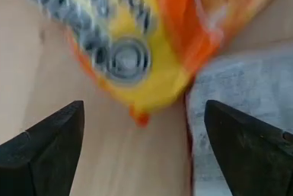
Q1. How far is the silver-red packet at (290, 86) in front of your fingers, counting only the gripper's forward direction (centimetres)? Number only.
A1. 2.4

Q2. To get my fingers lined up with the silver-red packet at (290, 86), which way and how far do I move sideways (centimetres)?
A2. 7.8 right

